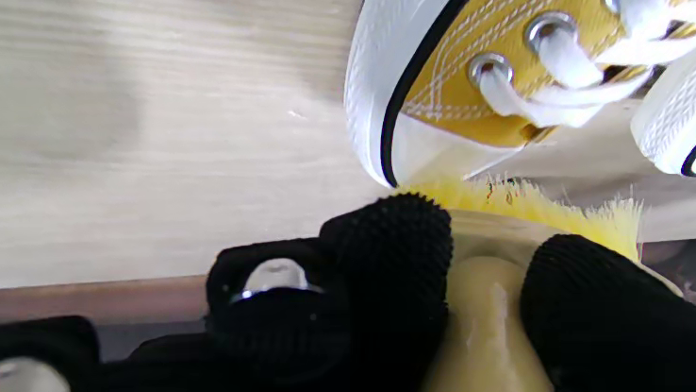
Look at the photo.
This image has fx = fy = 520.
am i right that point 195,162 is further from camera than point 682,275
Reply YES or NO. NO.
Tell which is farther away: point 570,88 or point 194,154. Point 194,154.
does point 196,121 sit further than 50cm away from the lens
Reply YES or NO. NO.
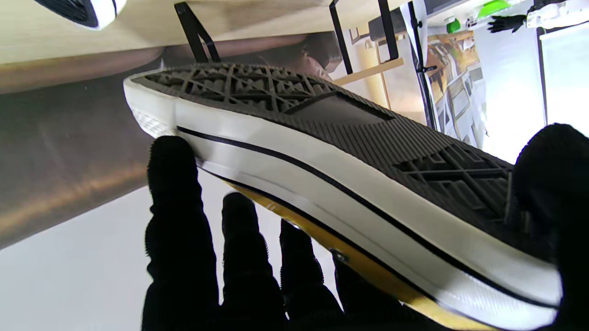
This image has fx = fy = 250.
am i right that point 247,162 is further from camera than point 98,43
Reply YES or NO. NO.
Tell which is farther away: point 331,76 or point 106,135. Point 331,76.
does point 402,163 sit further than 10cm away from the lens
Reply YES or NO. NO.
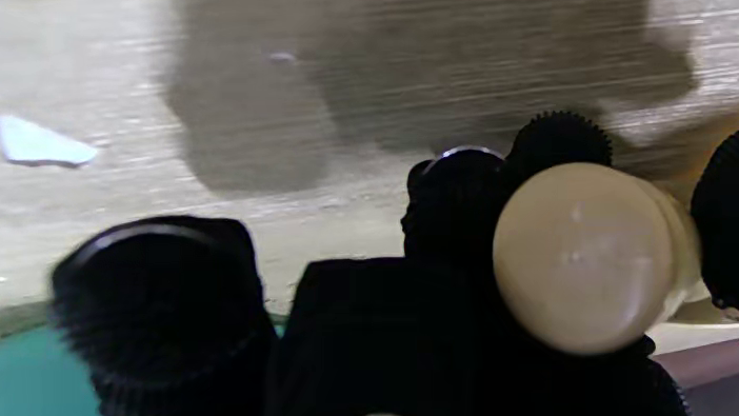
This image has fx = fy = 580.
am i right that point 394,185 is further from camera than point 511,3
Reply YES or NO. YES.
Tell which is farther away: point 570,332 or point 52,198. Point 52,198.
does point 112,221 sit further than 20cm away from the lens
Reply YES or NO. NO.
